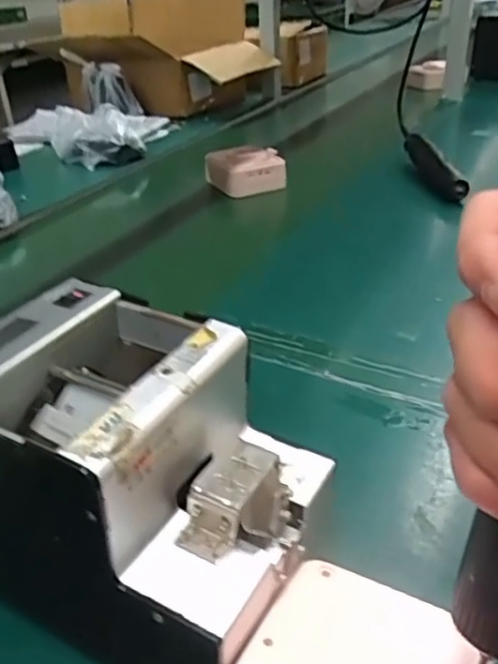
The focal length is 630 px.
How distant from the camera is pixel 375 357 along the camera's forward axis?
0.573 meters

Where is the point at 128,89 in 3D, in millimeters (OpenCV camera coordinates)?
(-270, -539, 1425)

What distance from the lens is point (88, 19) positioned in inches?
64.78

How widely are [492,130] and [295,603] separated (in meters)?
1.341

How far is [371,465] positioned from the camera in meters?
0.468

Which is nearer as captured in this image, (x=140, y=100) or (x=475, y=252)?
(x=475, y=252)

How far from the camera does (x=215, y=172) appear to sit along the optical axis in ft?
3.453

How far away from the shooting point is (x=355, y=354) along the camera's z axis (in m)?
0.573

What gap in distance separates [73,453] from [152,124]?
4.047 ft

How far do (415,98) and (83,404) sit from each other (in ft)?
5.258

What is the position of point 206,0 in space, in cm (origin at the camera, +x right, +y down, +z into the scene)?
(-10.8, -83.5, 163.4)

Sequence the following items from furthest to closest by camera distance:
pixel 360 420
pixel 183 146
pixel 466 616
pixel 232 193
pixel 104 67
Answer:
pixel 104 67
pixel 183 146
pixel 232 193
pixel 360 420
pixel 466 616

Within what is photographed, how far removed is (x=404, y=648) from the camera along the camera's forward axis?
0.283 m

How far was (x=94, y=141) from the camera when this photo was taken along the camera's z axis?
3.748 feet

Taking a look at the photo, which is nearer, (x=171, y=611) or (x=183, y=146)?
(x=171, y=611)

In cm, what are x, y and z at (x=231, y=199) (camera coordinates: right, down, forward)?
(-2.9, -20.9, 101.2)

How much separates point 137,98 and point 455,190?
852 mm

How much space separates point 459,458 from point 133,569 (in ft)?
0.525

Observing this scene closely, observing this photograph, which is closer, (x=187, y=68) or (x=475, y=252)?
(x=475, y=252)

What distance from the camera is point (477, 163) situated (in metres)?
1.424

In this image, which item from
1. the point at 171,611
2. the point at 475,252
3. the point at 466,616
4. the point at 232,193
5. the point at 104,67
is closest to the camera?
the point at 475,252

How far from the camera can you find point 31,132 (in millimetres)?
1376

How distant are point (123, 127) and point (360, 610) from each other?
1039mm
